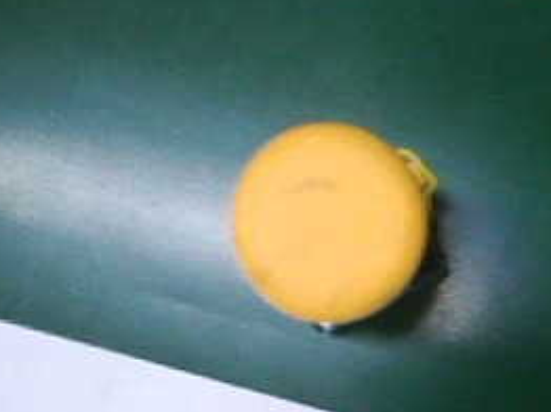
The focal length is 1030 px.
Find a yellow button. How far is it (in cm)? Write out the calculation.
Pixel: (331, 200)
Edges: (316, 322), (344, 125)
Size in pixels = √((344 − 316)² + (322 − 125)²) = 199 px
True size ≈ 4.0 cm
Depth = focal length × true size / size in pixels = 1030 × 4.0 / 199 = 20.7 cm
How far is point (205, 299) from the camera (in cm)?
27.2
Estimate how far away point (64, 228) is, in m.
0.28
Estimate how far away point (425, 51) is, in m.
0.27
